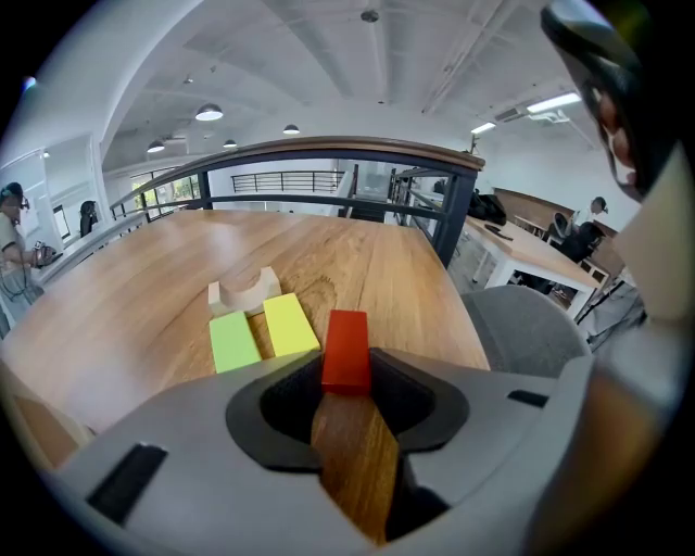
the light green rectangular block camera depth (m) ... 0.097
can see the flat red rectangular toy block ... yes
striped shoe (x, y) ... not in frame
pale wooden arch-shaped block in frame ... yes
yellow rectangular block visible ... yes
